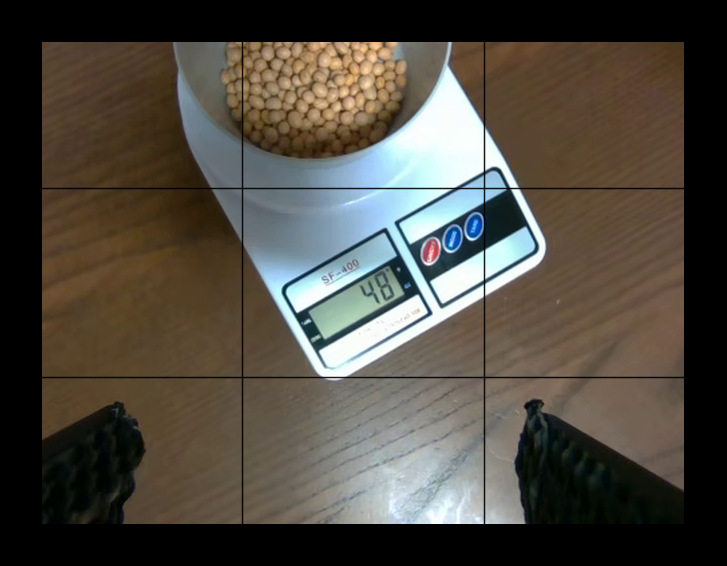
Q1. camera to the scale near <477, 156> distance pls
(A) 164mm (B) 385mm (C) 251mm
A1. C

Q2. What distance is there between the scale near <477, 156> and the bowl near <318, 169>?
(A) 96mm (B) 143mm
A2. A

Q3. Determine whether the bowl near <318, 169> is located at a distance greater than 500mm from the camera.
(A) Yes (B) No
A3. B

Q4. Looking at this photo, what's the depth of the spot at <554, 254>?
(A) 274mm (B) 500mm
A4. A

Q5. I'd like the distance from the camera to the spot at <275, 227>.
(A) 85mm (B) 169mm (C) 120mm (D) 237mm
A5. D

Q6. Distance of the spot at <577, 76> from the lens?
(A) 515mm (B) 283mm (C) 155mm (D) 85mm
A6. B

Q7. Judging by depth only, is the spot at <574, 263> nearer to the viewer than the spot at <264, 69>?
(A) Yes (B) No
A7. B

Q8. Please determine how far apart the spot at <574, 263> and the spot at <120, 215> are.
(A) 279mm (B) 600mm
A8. A

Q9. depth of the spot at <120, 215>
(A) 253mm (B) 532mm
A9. A

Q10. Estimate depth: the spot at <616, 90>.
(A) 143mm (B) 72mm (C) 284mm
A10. C

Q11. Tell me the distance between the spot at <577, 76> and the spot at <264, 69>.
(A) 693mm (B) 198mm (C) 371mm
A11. B

